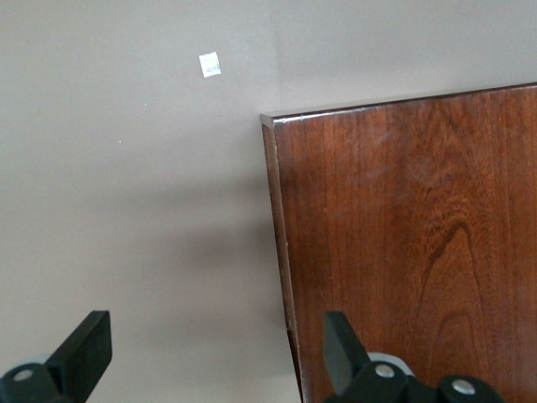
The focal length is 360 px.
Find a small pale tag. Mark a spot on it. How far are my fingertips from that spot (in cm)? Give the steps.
Where the fingertips would meet: pixel (217, 319), depth ≈ 16.4 cm
Small pale tag: pixel (210, 65), depth ≈ 49.6 cm
Forward = object depth - fingertip depth = 49.6 - 16.4 = 33.2 cm
Right of the fingertips ≈ -3.2 cm
Down from the fingertips ≈ -22.2 cm
Distance = sqrt(forward^2 + right^2 + down^2) = sqrt(33.2^2 + (-3.2)^2 + (-22.2)^2) = 40.1 cm
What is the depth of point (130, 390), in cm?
59.5
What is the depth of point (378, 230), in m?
0.324
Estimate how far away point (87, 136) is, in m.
0.513
